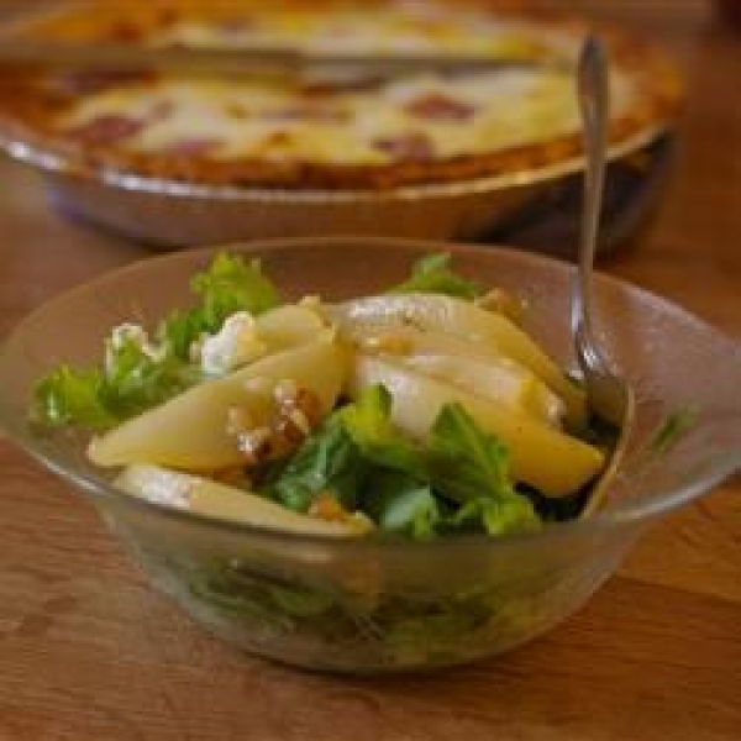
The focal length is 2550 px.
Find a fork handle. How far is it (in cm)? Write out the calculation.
Position in the image: (592, 172)
Edge pixels: (584, 332), (597, 38)
Apparent size = √((597 − 584)² + (332 − 38)²) = 294 px
Physical size ≈ 10.0 cm
Distance from the camera = focal length × physical size / apparent size = 2550 × 10.0 / 294 = 86.7 cm
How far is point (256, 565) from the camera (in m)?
0.688
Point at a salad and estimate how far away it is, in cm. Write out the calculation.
Position in the image: (337, 410)
Edge pixels: (36, 390), (604, 430)
Apparent size = √((604 − 36)² + (430 − 390)²) = 569 px
Physical size ≈ 16.2 cm
Distance from the camera = focal length × physical size / apparent size = 2550 × 16.2 / 569 = 72.6 cm
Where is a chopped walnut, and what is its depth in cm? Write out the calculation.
Position in the image: (277, 424)
Edge pixels: (238, 448), (318, 398)
Apparent size = √((318 − 238)² + (448 − 398)²) = 94 px
Physical size ≈ 2.6 cm
Distance from the camera = focal length × physical size / apparent size = 2550 × 2.6 / 94 = 70.5 cm
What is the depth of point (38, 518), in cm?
82.1
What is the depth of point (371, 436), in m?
0.698
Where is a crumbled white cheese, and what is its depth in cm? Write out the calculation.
Position in the image: (232, 346)
Edge pixels: (204, 371), (256, 325)
Apparent size = √((256 − 204)² + (371 − 325)²) = 69 px
Physical size ≈ 2.0 cm
Distance from the camera = focal length × physical size / apparent size = 2550 × 2.0 / 69 = 73.9 cm
